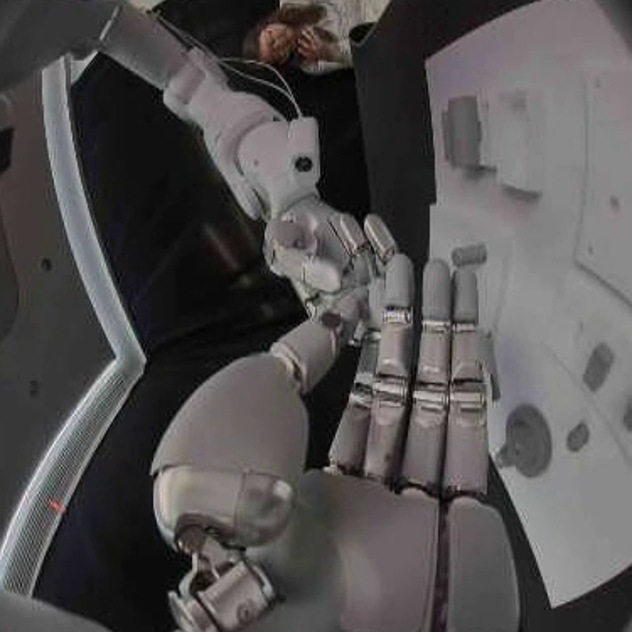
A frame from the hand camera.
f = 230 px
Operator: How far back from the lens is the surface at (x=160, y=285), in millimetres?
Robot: around 1603 mm
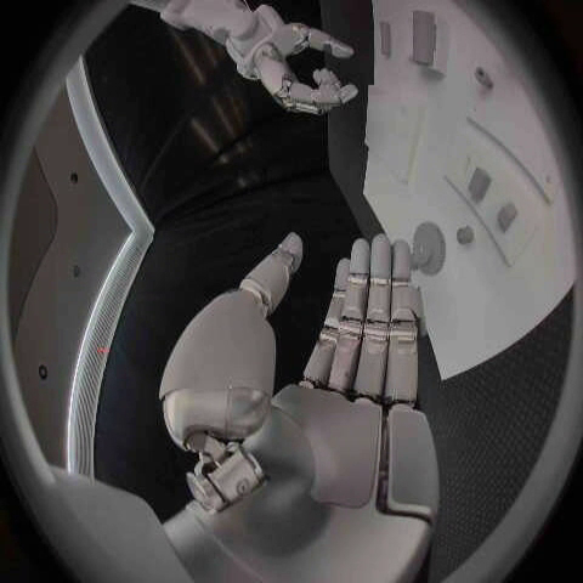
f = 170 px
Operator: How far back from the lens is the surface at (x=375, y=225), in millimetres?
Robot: around 325 mm
